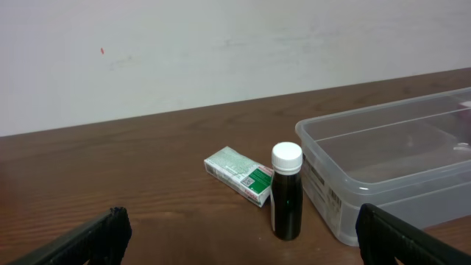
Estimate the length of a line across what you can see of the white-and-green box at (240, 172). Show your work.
Actual size ~ 4.9 cm
Edges: (231, 187), (250, 159)
Size in the image = sqrt((250 - 231)**2 + (187 - 159)**2) = 34 px
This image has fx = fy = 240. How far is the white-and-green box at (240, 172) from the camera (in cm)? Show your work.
Depth = focal length * actual size / size in the image = 240 * 4.9 / 34 = 34.6 cm
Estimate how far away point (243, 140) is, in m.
0.466
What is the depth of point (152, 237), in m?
0.292
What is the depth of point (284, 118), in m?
0.525
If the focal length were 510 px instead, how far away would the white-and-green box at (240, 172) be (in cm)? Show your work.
Depth = focal length * actual size / size in the image = 510 * 4.9 / 34 = 73.5 cm
